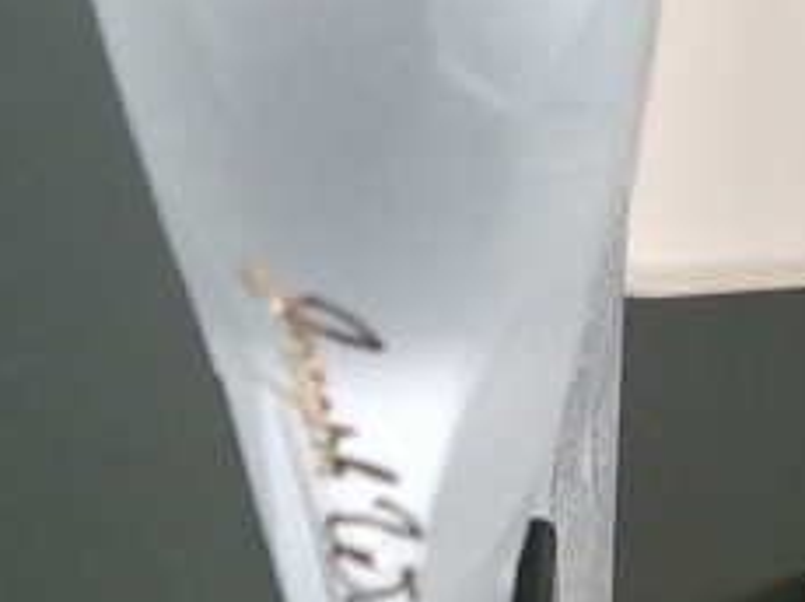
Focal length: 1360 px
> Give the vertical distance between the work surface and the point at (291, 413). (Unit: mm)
361 millimeters
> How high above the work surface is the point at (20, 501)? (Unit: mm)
0 millimeters
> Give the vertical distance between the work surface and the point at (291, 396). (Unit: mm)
361 millimeters
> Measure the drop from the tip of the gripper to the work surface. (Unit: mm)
298 millimeters
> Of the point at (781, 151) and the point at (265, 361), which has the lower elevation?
The point at (781, 151)
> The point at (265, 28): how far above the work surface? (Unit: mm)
361 millimeters
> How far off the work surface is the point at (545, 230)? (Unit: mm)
358 millimeters
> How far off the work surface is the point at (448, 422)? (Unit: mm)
360 millimeters
